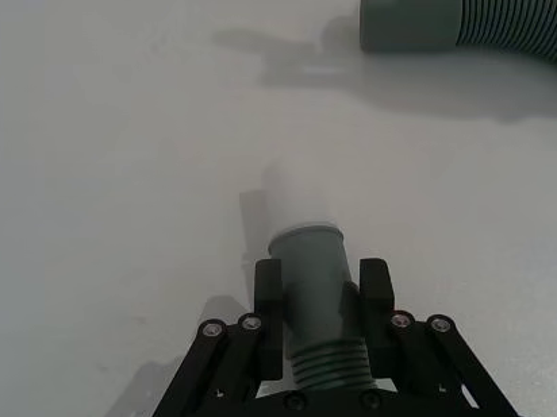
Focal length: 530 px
Please identify which of point (0, 265) and point (0, 93) is nearest the camera. point (0, 265)
Compute the depth of point (425, 228) in camera coordinates. A rough figure will do. approx. 0.19 metres
Give me the direct distance from point (0, 93) to point (37, 145). A rough figure will do. approx. 0.03 metres
What is the distance between the camera and point (127, 70)? A rough figure will do. approx. 0.21 metres
